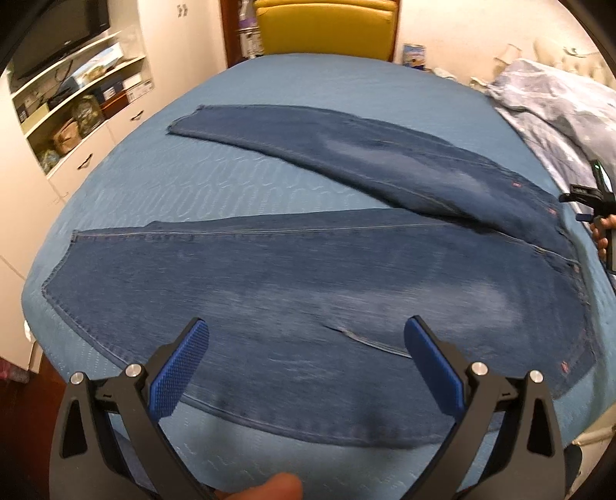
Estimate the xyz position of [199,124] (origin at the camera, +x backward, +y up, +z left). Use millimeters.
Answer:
(-439, 290, 243)

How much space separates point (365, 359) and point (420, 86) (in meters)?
1.045

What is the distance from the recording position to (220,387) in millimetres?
168

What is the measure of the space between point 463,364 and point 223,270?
0.222 metres

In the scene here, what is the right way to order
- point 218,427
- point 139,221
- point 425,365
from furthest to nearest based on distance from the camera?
point 139,221, point 218,427, point 425,365

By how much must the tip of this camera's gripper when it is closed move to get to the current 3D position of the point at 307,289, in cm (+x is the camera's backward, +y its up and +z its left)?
(-9.2, -0.1, -0.1)

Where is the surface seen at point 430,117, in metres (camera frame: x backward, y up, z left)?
(-0.498, 0.364, -0.335)

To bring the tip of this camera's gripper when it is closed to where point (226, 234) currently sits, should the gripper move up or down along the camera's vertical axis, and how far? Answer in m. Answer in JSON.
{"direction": "up", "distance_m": 0.056}

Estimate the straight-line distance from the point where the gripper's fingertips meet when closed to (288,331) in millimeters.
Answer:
78

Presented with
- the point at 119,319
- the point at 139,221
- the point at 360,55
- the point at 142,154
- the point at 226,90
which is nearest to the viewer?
the point at 119,319

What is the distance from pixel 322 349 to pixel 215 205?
22.2 cm

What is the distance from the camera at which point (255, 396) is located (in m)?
0.166

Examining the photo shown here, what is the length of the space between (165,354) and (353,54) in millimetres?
1701

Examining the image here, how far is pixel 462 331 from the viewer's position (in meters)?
0.191

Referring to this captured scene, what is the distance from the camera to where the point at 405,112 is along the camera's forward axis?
1.633 ft

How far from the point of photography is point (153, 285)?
0.221 metres

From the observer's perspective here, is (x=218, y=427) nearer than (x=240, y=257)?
Yes

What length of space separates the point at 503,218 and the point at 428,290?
0.598ft

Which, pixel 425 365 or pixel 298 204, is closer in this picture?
pixel 425 365

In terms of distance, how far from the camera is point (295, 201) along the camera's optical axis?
293 millimetres

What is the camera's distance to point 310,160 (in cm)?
33.5

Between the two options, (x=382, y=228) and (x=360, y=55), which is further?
(x=360, y=55)

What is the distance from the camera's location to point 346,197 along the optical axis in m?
0.297

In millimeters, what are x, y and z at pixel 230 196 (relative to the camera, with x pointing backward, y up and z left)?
(-302, 75, 102)

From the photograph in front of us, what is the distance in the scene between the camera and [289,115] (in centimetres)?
44.0

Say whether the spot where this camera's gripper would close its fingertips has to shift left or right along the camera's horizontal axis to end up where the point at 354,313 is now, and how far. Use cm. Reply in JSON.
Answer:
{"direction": "right", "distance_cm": 4.4}

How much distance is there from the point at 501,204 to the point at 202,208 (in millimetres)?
449
